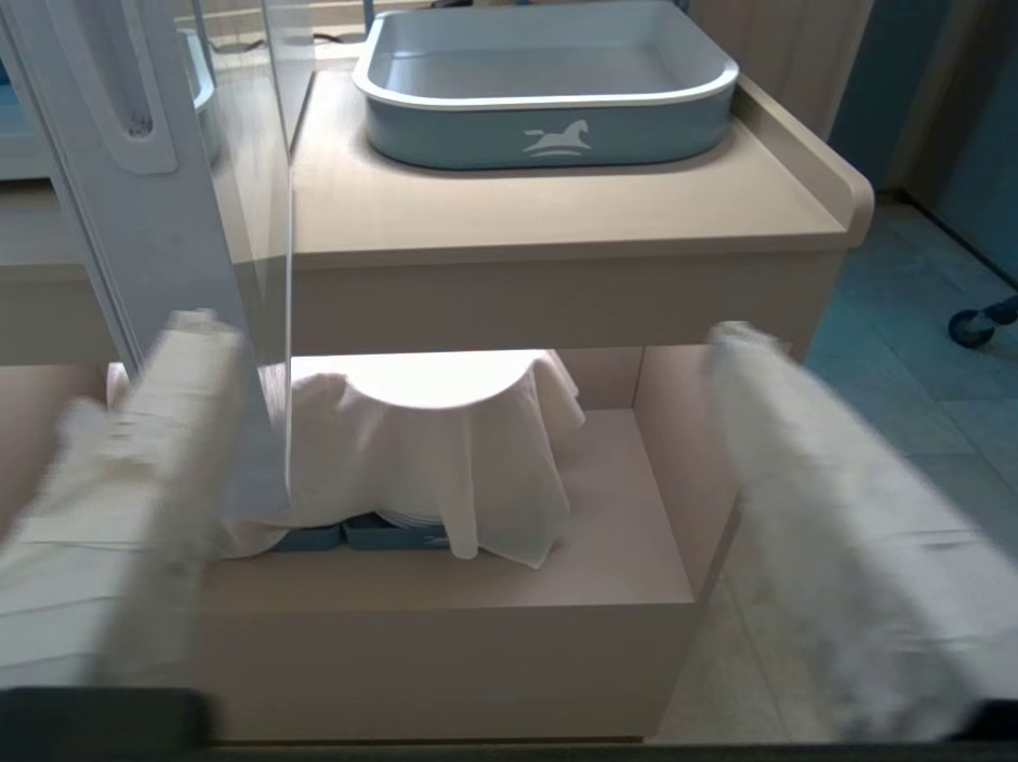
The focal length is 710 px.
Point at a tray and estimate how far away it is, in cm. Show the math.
Location: (541, 104)
Edges: (364, 94), (737, 77)
Apparent size = sqrt((737 - 364)**2 + (94 - 77)**2) = 373 px
Physical size ~ 31.6 cm
Distance = focal length * physical size / apparent size = 710 * 31.6 / 373 = 60.2 cm
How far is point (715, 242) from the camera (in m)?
0.506
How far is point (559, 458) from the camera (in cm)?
100.2
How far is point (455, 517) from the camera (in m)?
0.797
